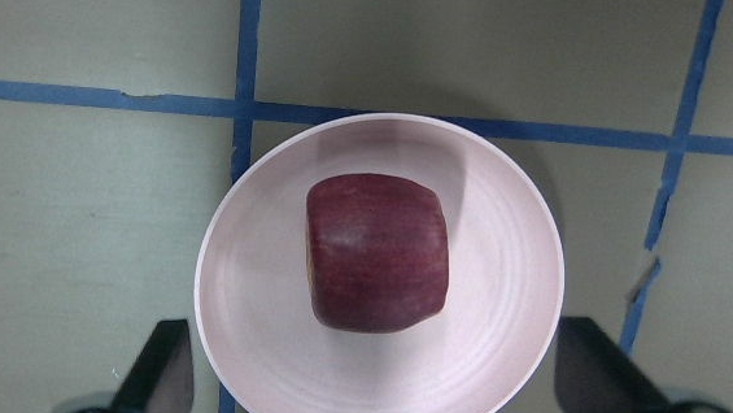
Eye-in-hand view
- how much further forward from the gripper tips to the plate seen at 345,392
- 182 mm.
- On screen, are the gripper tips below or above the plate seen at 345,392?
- Above.
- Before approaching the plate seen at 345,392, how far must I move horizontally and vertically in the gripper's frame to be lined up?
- Left by 5 mm, then down by 125 mm.
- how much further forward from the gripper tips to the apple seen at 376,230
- 105 mm.
